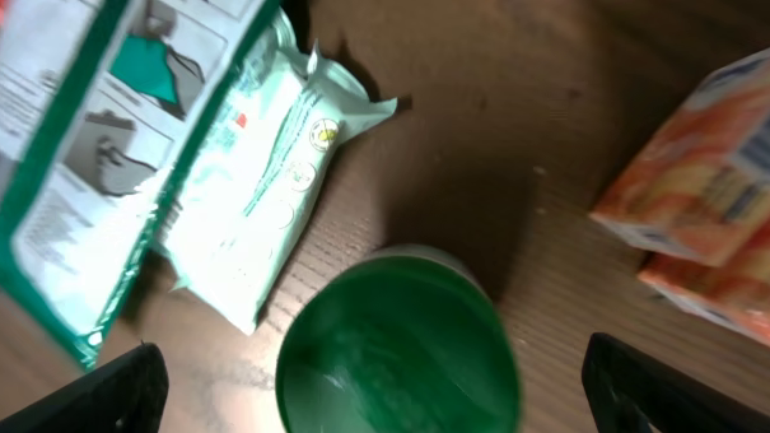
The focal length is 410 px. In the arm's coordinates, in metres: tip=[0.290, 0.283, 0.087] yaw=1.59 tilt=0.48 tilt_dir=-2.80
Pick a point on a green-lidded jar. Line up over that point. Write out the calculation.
Green-lidded jar: pixel (397, 373)
Going straight down, the gripper lands at: (373, 360)
Error right in the image ≈ 0.006 m
Error up in the image ≈ -0.003 m
Image right, in the arm's axes = (cos(yaw), sin(yaw)) = (cos(1.59), sin(1.59)) = (-0.019, 1.000)
Image up, in the arm's axes = (-sin(yaw), cos(yaw)) = (-1.000, -0.019)
Move = error right * image right + error up * image up = 0.006 * (-0.019, 1.000) + (-0.003) * (-1.000, -0.019) = (0.003, 0.006) m
New position = tip + move = (0.290, 0.283) + (0.003, 0.006) = (0.293, 0.289) m
Length of the move = sqrt(0.003^2 + 0.006^2) = 0.007 m
Lined up to begin with (within 0.02 m)? 0.007 < 0.02, so yes
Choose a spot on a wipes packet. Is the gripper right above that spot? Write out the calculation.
Wipes packet: pixel (298, 107)
Going straight down, the gripper lands at: (373, 360)
Error right in the image ≈ -0.038 m
Error up in the image ≈ 0.083 m
Image right, in the arm's axes = (cos(yaw), sin(yaw)) = (cos(1.59), sin(1.59)) = (-0.019, 1.000)
Image up, in the arm's axes = (-sin(yaw), cos(yaw)) = (-1.000, -0.019)
Move = error right * image right + error up * image up = -0.038 * (-0.019, 1.000) + 0.083 * (-1.000, -0.019) = (-0.082, -0.040) m
New position = tip + move = (0.290, 0.283) + (-0.082, -0.040) = (0.208, 0.243) m
Length of the move = sqrt((-0.082)^2 + (-0.040)^2) = 0.091 m
Lined up (within 0.02 m)? 0.091 >= 0.02, so no
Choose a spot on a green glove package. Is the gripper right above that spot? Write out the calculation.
Green glove package: pixel (108, 78)
Going straight down, the gripper lands at: (373, 360)
Error right in the image ≈ -0.129 m
Error up in the image ≈ 0.101 m
Image right, in the arm's axes = (cos(yaw), sin(yaw)) = (cos(1.59), sin(1.59)) = (-0.019, 1.000)
Image up, in the arm's axes = (-sin(yaw), cos(yaw)) = (-1.000, -0.019)
Move = error right * image right + error up * image up = -0.129 * (-0.019, 1.000) + 0.101 * (-1.000, -0.019) = (-0.099, -0.131) m
New position = tip + move = (0.290, 0.283) + (-0.099, -0.131) = (0.191, 0.152) m
Length of the move = sqrt((-0.099)^2 + (-0.131)^2) = 0.164 m
Lined up (within 0.02 m)? 0.164 >= 0.02, so no
